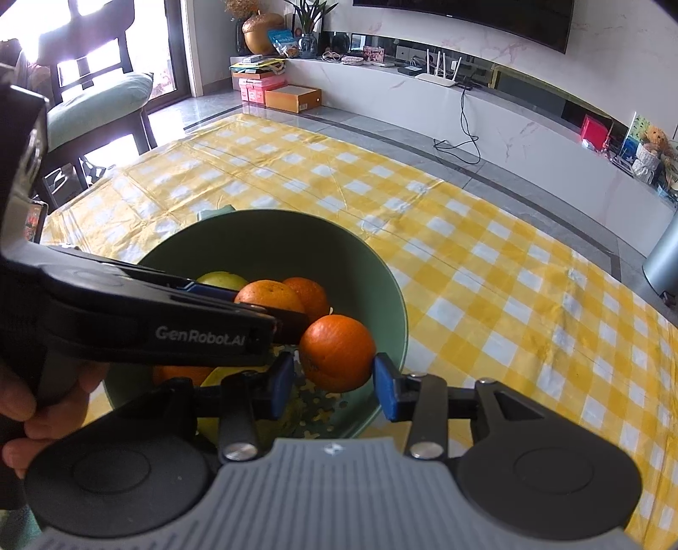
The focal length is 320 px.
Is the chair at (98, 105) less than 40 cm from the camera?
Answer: no
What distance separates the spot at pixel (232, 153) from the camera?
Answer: Depth: 48.2 cm.
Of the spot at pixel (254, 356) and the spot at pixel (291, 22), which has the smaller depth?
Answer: The spot at pixel (254, 356) is nearer.
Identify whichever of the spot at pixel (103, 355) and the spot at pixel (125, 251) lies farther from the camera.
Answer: The spot at pixel (125, 251) is further away.
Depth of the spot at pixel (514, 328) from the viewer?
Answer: Somewhere near 26.9 cm.
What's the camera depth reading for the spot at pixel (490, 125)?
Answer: It's about 124.8 cm away.
